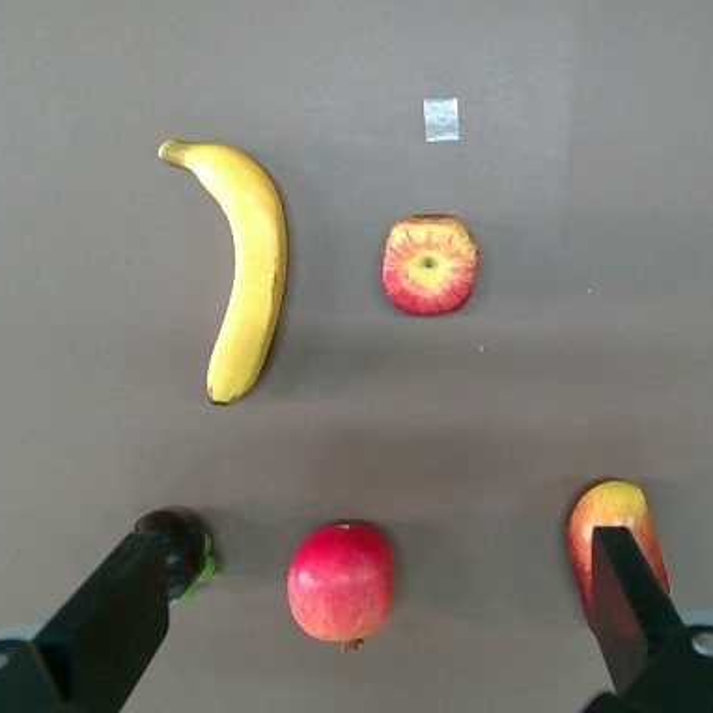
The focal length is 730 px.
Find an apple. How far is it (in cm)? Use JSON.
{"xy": [430, 256], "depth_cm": 46.8}
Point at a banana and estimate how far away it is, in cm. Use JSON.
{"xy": [230, 176], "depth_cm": 49.8}
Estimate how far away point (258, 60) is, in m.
0.516
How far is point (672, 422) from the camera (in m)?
0.536
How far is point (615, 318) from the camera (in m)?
0.530
